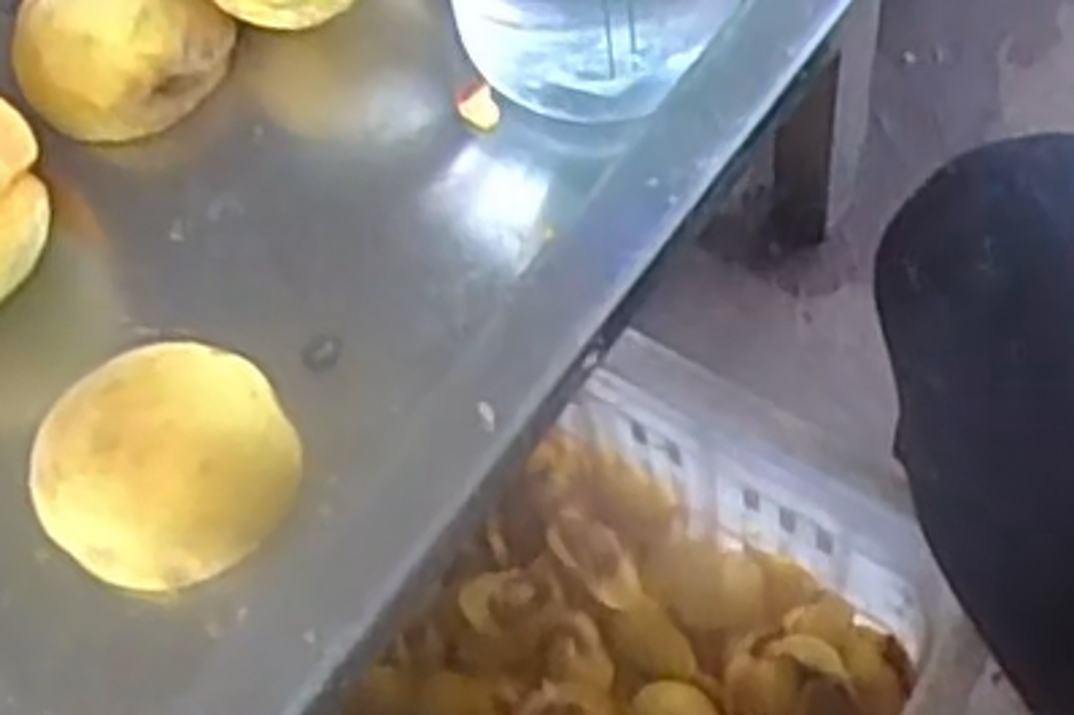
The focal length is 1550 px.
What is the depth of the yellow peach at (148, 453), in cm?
41.1
